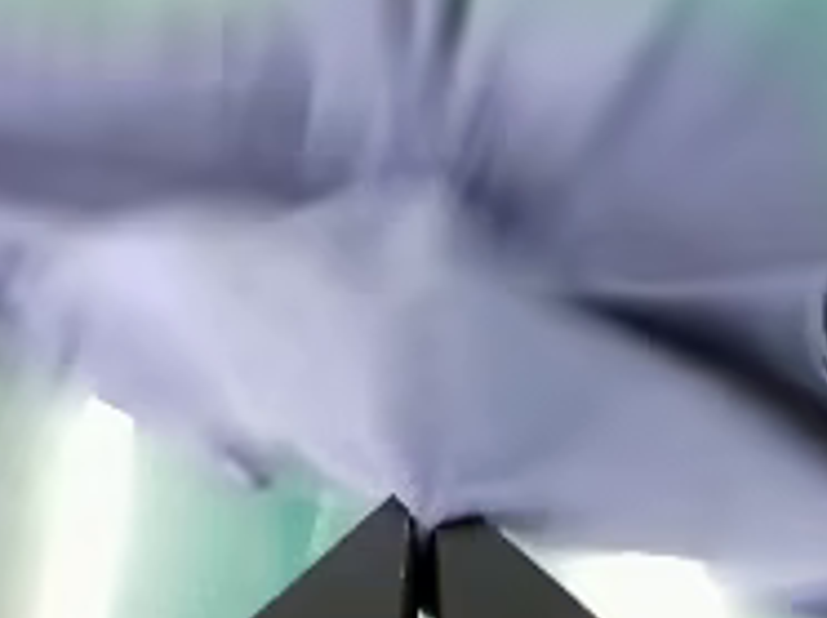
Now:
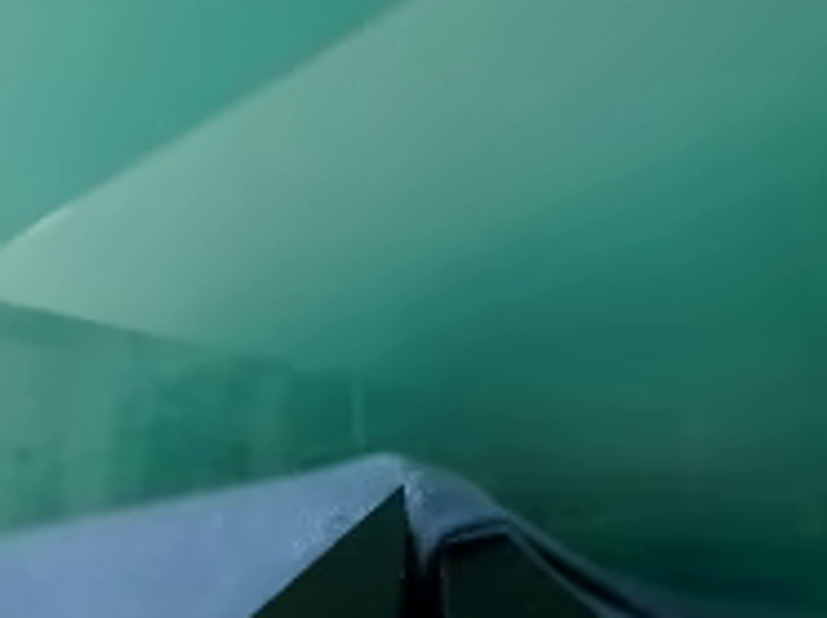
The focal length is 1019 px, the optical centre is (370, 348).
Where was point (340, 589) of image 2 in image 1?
on the gripper
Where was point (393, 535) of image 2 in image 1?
on the gripper
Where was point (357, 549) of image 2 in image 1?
on the gripper
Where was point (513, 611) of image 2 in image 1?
on the gripper
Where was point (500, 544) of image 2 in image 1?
on the gripper
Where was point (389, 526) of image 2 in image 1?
on the gripper
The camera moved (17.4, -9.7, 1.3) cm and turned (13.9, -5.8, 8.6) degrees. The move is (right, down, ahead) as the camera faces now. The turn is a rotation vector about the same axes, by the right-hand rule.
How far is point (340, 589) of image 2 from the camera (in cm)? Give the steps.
Same point in image 1: it moves with the camera, so can't triangulate
Depth ≈ 14.8 cm
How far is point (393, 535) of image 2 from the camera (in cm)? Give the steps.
Same point in image 1: it moves with the camera, so can't triangulate
Depth ≈ 16.9 cm
